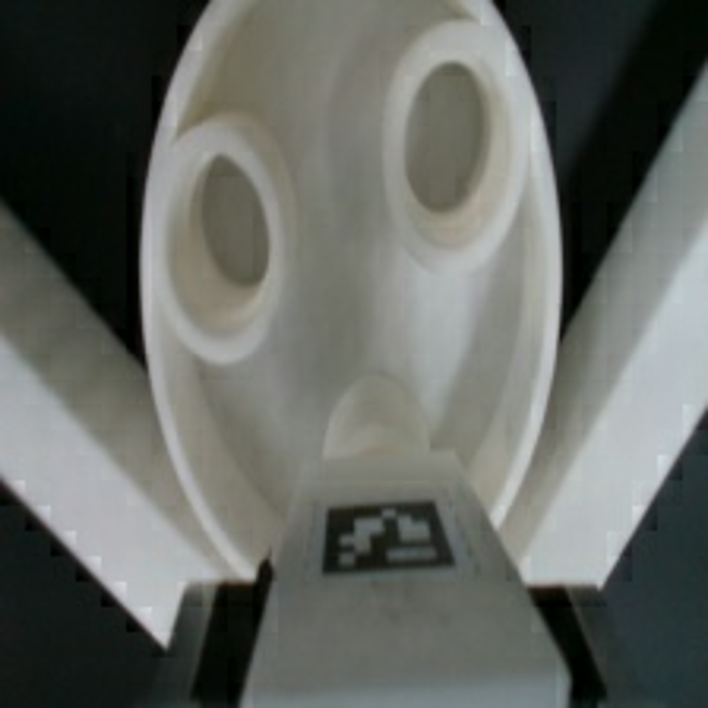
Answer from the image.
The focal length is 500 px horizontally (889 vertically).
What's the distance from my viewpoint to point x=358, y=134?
134 mm
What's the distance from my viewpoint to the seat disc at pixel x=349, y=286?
142 mm
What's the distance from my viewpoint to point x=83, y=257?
149 mm
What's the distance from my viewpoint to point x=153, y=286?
123 mm
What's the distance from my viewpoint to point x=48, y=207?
147 mm
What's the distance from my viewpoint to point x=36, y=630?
174 mm
